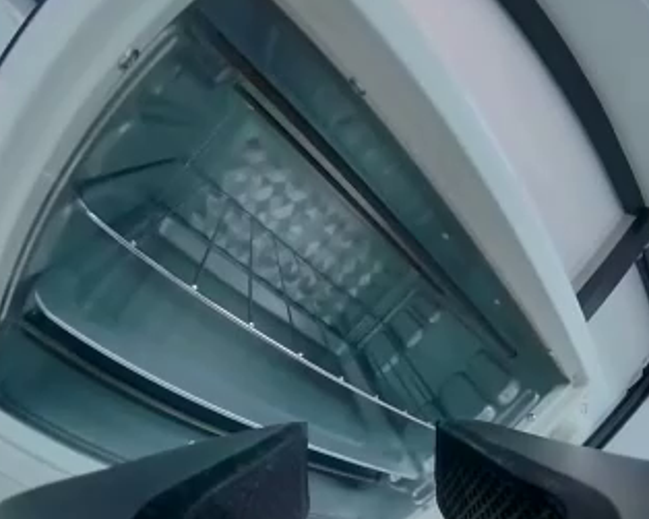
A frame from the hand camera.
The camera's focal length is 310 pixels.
the spot at (639, 269) vs the flat baking tray near (129, 362), which is further away
Answer in JSON. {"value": "spot at (639, 269)"}
ok so the spot at (298, 455) and the spot at (614, 40), which one is further away from the camera in this shot
Answer in JSON. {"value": "spot at (614, 40)"}
How much farther from the viewer is the spot at (201, 251) than the spot at (532, 389)? Use m. Answer in JSON. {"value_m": 0.115}
Give the depth of the spot at (228, 19) relative to the camera. Use m. Answer in JSON. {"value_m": 0.095}
